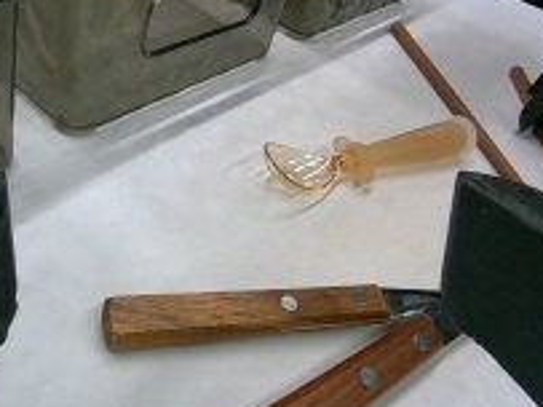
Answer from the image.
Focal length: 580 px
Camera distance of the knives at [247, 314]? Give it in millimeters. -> 193
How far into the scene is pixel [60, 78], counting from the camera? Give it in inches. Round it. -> 9
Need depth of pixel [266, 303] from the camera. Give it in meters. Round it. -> 0.20
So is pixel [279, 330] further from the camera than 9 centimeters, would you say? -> Yes.
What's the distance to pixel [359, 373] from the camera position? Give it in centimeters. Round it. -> 19
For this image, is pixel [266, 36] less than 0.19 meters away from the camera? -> No.
